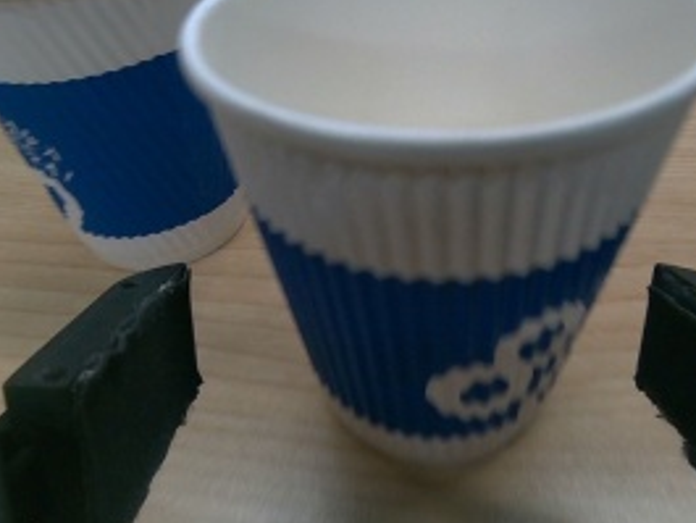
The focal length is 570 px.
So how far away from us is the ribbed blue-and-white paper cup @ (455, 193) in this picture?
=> about 6.6 cm
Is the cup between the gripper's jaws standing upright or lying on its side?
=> Standing upright
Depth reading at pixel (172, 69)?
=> about 13.9 cm
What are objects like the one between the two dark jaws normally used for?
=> They are normally used for holding drinks such as coffee or tea.
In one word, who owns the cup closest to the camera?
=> Unknown
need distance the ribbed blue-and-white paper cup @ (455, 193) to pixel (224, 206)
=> about 12.4 cm
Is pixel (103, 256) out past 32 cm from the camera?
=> no
